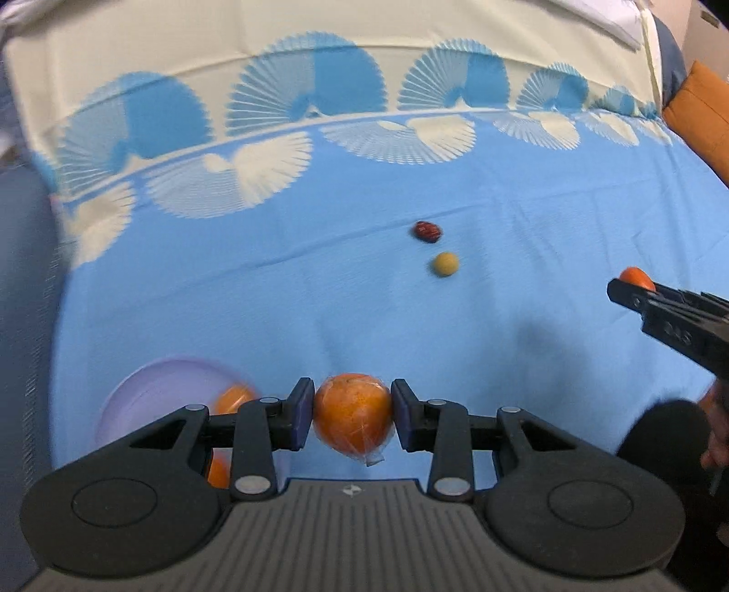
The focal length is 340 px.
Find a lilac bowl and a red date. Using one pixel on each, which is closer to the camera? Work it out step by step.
Lilac bowl: pixel (150, 381), depth ≈ 27.6 cm
Red date: pixel (428, 231), depth ≈ 37.9 cm
Depths: 27.6 < 37.9
Answer: lilac bowl
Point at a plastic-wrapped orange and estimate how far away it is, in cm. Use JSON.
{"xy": [352, 413], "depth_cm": 12.2}
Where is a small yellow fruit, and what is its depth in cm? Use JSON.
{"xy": [444, 264], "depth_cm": 35.3}
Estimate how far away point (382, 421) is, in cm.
12.3
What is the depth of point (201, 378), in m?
0.282
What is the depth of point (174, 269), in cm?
37.7
